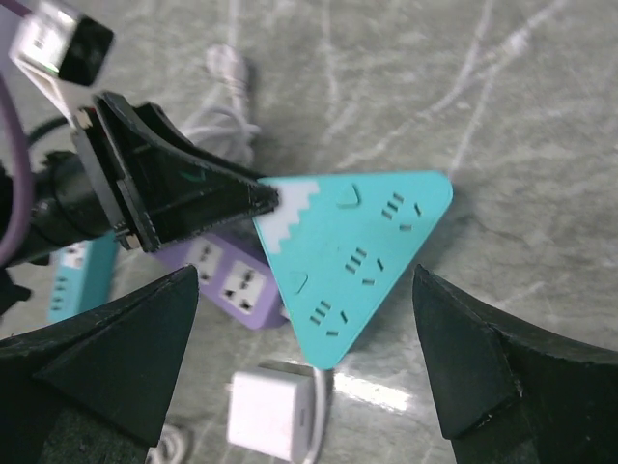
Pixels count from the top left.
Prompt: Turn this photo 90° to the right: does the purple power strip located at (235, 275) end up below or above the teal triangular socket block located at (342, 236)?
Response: above

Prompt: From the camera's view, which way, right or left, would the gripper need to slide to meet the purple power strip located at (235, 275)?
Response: left

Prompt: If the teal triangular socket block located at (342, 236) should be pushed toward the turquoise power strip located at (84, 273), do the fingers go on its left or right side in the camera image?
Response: right

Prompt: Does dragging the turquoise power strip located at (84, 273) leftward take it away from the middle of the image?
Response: yes

